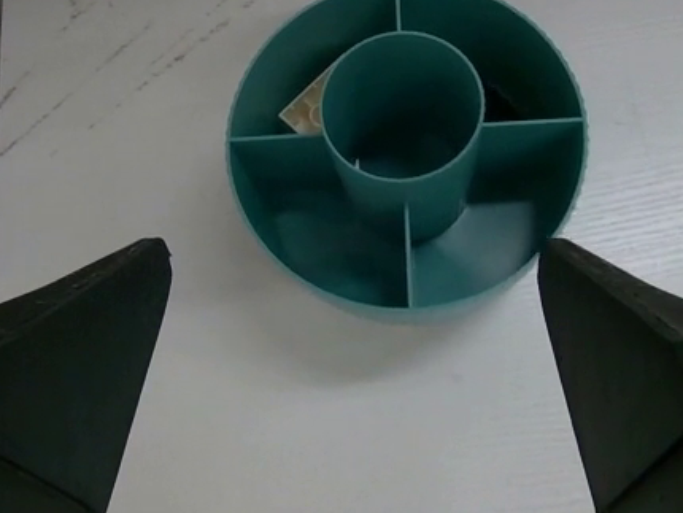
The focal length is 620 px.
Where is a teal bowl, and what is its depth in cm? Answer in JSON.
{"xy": [416, 180], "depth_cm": 22.3}
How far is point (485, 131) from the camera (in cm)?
25.6
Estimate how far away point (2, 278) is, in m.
0.35
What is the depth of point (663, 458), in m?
0.09
